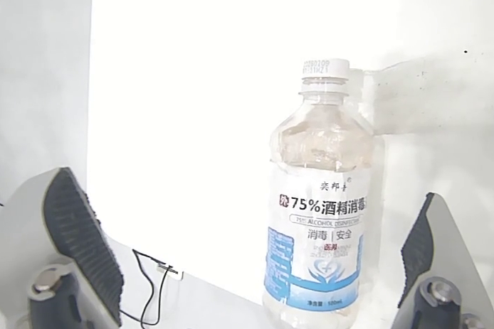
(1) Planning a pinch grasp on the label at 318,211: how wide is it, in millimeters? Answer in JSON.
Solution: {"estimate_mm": 60}
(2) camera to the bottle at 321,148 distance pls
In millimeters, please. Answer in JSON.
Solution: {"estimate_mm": 197}
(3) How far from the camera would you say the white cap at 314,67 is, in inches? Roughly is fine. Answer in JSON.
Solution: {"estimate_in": 8}
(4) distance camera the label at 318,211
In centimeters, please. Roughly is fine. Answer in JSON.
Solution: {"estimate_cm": 20}
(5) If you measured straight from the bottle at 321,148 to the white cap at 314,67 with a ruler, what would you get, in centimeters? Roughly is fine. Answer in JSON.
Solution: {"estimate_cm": 5}
